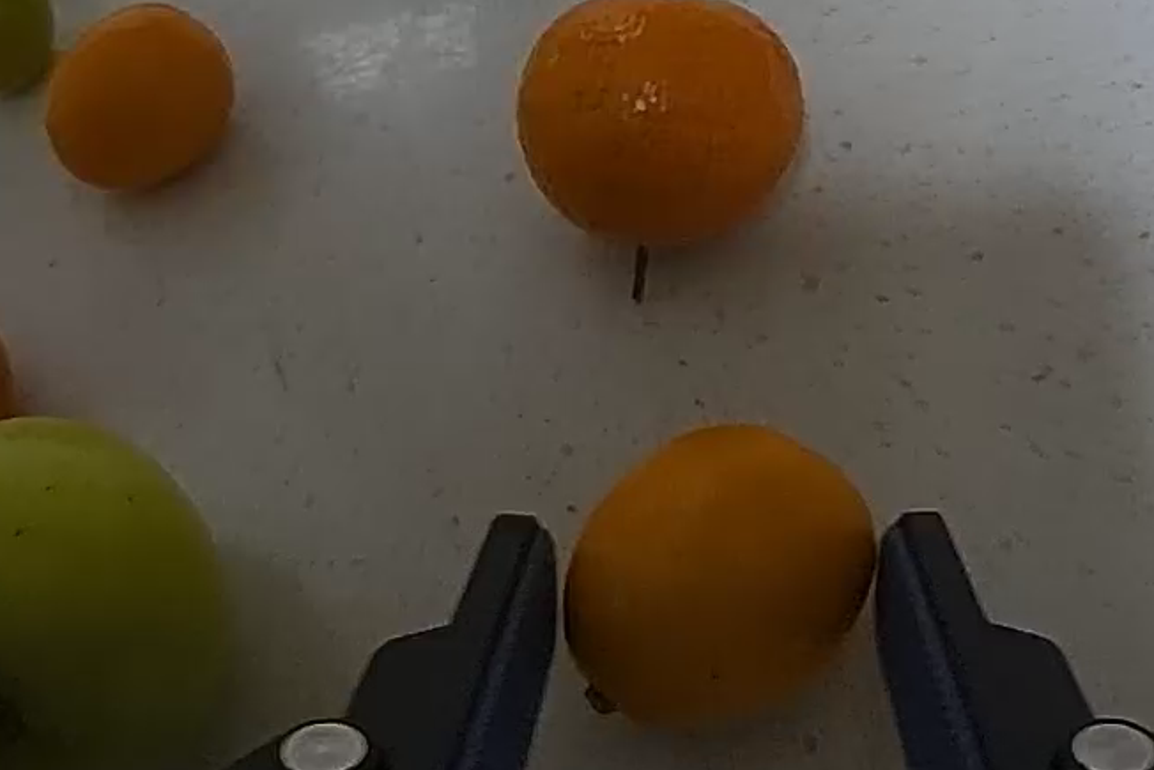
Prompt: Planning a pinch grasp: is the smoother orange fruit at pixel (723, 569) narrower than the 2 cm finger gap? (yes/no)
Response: No

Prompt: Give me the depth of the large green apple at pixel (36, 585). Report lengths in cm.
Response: 9.6 cm

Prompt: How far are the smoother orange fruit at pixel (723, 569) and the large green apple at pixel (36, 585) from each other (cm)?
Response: 7.4 cm

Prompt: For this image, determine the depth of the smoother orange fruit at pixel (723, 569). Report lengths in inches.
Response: 4.1 in

